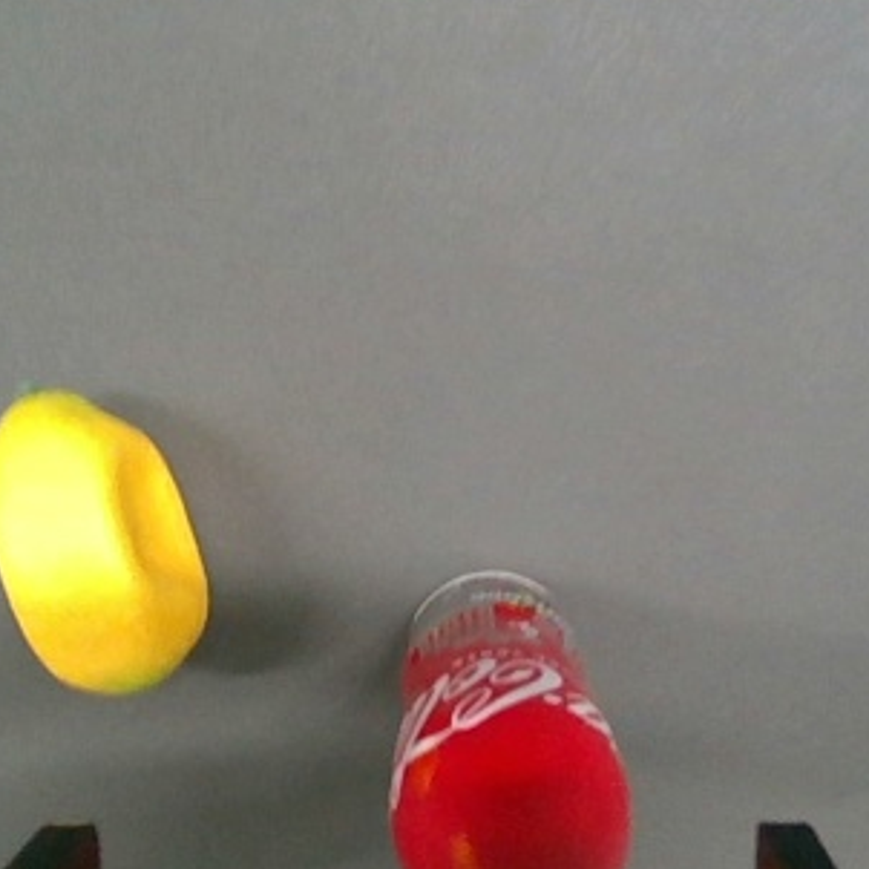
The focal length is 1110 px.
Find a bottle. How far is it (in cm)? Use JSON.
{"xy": [510, 810], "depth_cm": 20.0}
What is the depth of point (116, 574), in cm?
27.5
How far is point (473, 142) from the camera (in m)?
0.31
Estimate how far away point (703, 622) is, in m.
0.34
